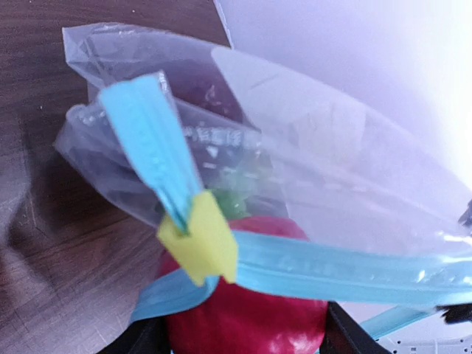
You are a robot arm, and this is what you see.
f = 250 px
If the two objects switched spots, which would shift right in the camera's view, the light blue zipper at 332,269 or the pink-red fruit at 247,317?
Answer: the pink-red fruit
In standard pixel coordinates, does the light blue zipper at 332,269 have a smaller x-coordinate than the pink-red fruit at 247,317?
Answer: no
